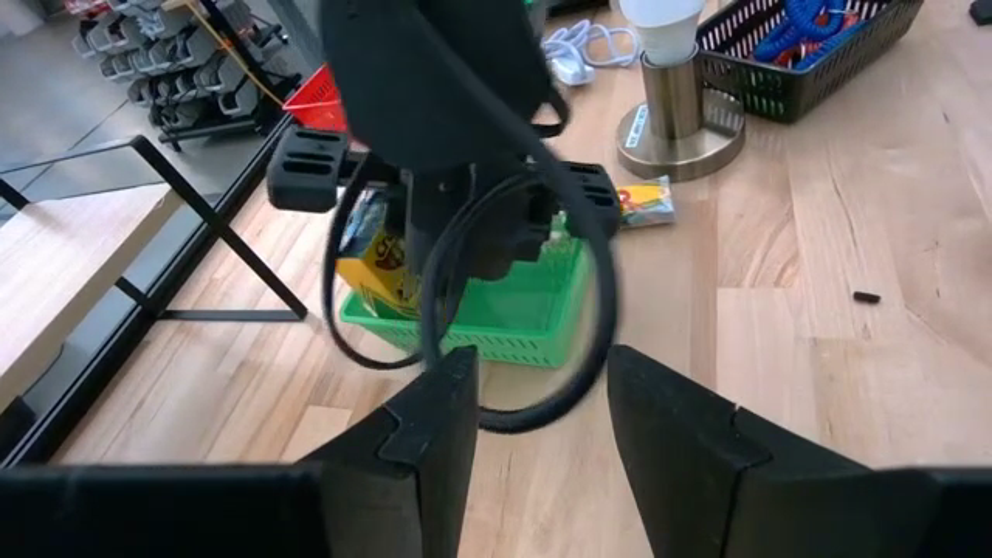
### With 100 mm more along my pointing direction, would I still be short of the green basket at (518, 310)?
Yes

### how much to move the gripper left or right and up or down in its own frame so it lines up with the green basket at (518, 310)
2 mm to the right, 83 mm down

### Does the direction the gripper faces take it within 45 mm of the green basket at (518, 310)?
No

